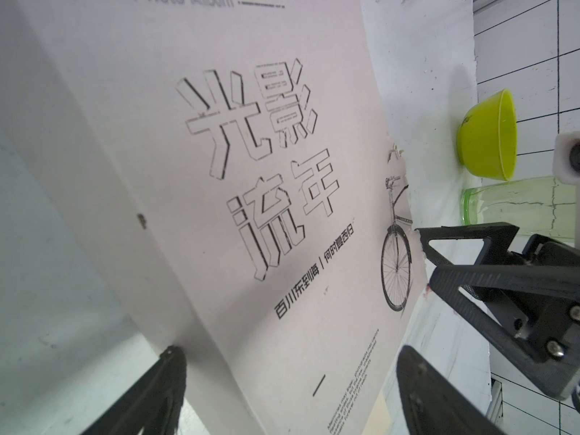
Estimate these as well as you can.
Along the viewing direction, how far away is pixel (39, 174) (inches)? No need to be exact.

3in

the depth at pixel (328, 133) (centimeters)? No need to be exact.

14cm

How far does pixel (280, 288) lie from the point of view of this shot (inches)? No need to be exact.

4in

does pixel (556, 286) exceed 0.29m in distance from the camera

nope

